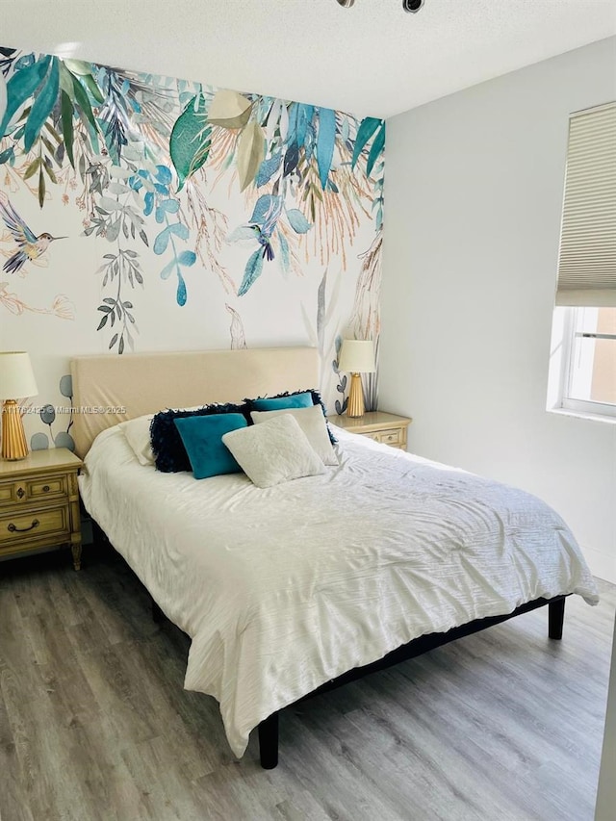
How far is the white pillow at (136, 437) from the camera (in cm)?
331.0
